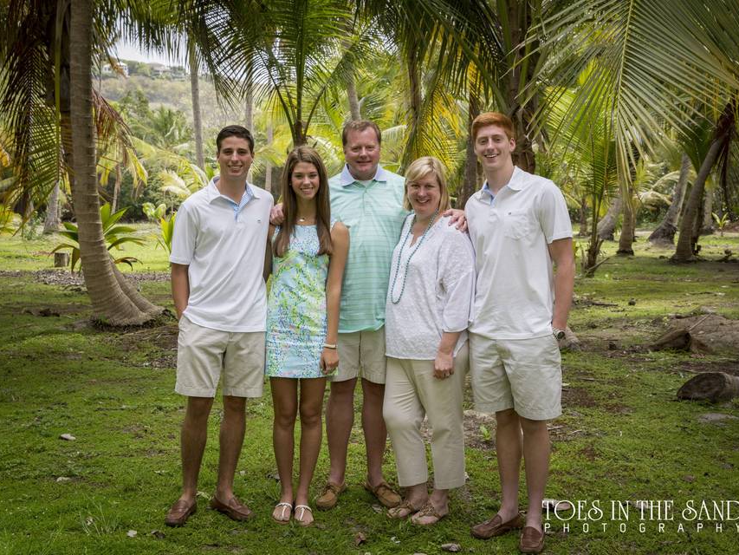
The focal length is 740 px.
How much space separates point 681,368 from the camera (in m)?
7.00

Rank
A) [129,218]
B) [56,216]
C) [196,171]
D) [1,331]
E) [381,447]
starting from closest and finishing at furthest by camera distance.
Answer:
[381,447] → [1,331] → [196,171] → [56,216] → [129,218]

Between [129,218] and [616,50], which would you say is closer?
[616,50]

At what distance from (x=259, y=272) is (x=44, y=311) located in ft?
24.5

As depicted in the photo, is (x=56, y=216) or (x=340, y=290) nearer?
(x=340, y=290)

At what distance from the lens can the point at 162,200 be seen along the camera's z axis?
154 feet

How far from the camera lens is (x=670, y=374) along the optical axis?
6782 millimetres

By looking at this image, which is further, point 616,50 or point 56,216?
point 56,216

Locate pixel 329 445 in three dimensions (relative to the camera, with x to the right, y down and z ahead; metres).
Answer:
(-0.22, 0.92, 4.04)

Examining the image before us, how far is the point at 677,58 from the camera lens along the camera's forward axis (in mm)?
4555

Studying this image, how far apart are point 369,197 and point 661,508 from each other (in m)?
2.26

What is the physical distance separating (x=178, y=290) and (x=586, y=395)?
3.81m

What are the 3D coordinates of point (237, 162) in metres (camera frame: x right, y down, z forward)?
(-0.65, -0.57, 3.67)

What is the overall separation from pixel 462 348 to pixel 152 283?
38.8 feet

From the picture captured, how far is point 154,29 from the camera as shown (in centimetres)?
1019

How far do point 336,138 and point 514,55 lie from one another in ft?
50.6

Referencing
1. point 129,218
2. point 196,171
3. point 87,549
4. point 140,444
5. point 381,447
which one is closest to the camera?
point 87,549

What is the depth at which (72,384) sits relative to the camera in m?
6.52

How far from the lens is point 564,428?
5.25 metres

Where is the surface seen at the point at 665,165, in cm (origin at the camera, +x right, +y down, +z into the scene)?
(1384, -524, 3444)

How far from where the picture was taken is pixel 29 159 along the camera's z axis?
978cm

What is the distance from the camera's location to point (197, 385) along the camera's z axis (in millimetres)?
3607

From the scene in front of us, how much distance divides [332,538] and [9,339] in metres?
6.07
